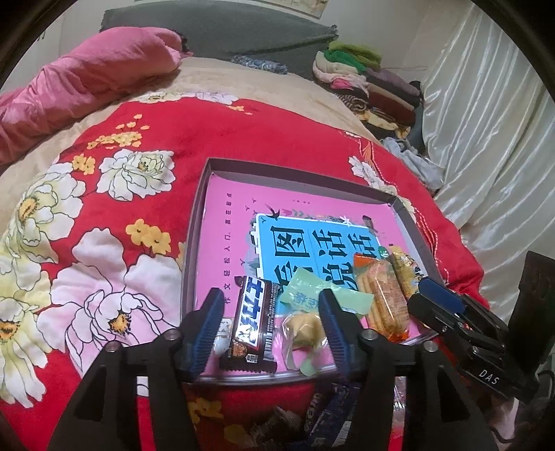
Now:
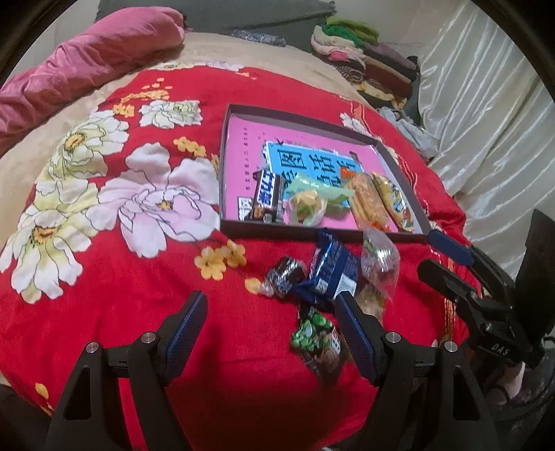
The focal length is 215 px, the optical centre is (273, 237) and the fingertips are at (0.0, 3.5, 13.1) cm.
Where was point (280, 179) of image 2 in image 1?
[272, 287]
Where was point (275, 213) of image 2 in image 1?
[262, 352]
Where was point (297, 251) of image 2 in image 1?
[289, 398]
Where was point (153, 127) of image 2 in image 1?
[108, 198]
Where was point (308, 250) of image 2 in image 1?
[304, 395]
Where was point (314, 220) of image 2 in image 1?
[316, 354]
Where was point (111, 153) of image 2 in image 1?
[57, 238]
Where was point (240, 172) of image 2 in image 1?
[218, 273]
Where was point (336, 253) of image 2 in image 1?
[341, 403]
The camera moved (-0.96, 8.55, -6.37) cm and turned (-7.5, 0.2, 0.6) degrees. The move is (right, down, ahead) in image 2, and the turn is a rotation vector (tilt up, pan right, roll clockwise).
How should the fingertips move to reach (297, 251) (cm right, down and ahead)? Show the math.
Match in image 1: (289, 398)
Lens distortion: too large to triangulate
Depth ≈ 20.1 cm
Right of the camera = (x - centre x) * depth / focal length = (297 - 273) * 20.1 / 215 = 2.2 cm
Down from the camera = (y - centre y) * depth / focal length = (251 - 237) * 20.1 / 215 = 1.3 cm
From the fingertips = (right, down, depth) - fingertips = (2.2, 1.3, 20.1) - (0.0, 3.5, 13.1) = (2.2, -2.2, 7.0) cm
Between the fingers? no
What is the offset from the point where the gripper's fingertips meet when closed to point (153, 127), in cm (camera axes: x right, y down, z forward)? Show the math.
Match in image 1: (108, 198)
Lens distortion: too large to triangulate
Depth ≈ 22.4 cm
Right of the camera ≈ -15.8 cm
Down from the camera ≈ -14.5 cm
From the fingertips = (right, down, depth) - fingertips = (-15.8, -14.5, 22.4) - (0.0, 3.5, 13.1) = (-15.8, -18.0, 9.3) cm
Between the fingers? no
